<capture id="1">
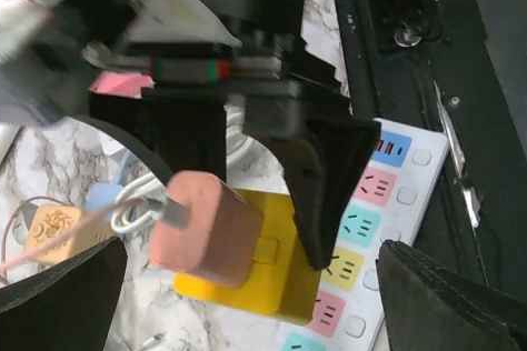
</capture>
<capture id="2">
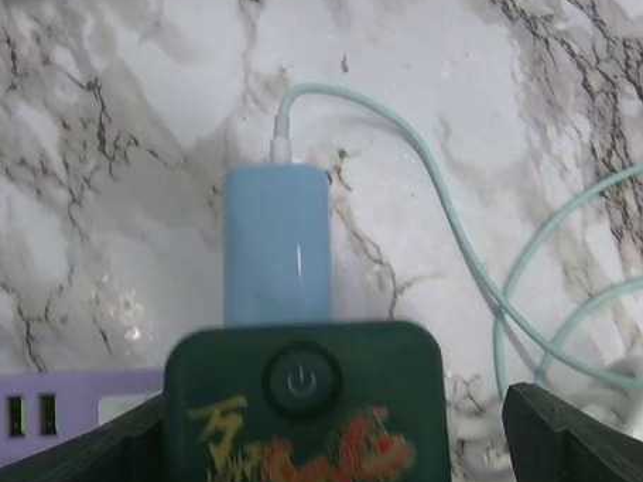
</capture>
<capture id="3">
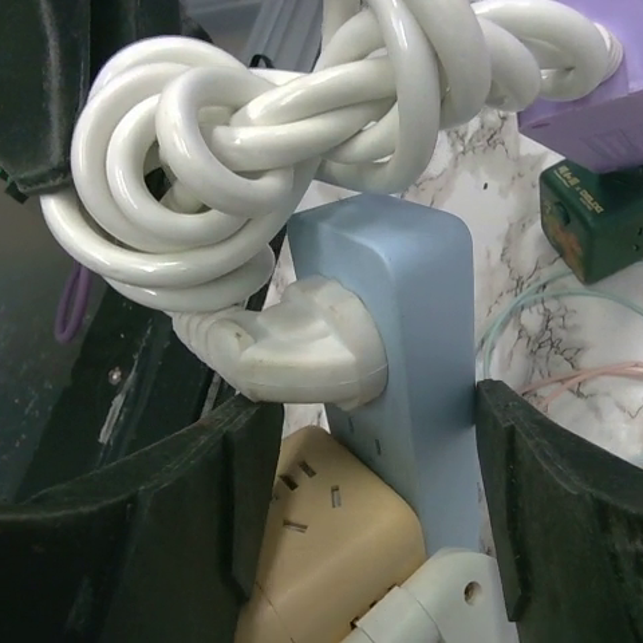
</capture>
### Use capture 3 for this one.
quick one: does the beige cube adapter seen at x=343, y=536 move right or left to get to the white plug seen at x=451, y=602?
right

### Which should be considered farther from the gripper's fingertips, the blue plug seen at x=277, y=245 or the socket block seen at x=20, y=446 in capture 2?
socket block

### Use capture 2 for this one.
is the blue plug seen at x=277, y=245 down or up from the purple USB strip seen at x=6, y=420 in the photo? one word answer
up

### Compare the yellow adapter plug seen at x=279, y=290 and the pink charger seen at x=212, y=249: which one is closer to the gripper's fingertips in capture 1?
pink charger

